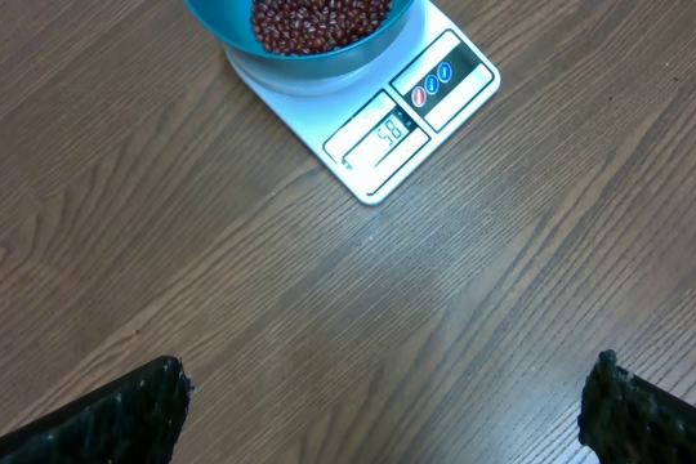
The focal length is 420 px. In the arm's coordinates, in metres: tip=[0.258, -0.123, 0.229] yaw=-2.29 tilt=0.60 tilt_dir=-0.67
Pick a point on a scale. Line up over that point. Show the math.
Scale: at (373, 116)
Spot straight below the gripper: (399, 317)
Offset right in the image ≈ -0.020 m
Offset up in the image ≈ 0.157 m
Image right, in the arm's axes = (cos(yaw), sin(yaw)) = (cos(-2.29), sin(-2.29)) = (-0.659, -0.752)
Image up, in the arm's axes = (-sin(yaw), cos(yaw)) = (0.752, -0.659)
Move = offset right * image right + offset up * image up = -0.020 * (-0.659, -0.752) + 0.157 * (0.752, -0.659) = (0.131, -0.088) m
New position = tip + move = (0.258, -0.123) + (0.131, -0.088) = (0.389, -0.211) m
Distance to move = sqrt(0.131^2 + (-0.088)^2) = 0.158 m
Already lined up (within 0.02 m)? 0.158 >= 0.02, so no
